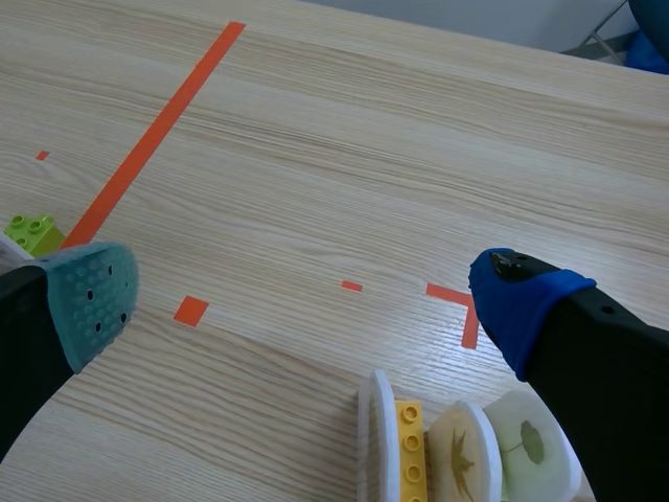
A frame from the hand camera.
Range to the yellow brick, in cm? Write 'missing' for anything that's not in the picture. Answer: 23.9 centimeters.
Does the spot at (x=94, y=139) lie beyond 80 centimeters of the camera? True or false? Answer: False.
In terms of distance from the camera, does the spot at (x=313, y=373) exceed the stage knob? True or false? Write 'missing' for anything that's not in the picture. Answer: missing
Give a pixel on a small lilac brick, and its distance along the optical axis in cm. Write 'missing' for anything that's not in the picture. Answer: missing
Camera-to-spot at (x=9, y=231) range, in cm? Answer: 30.5 centimeters.
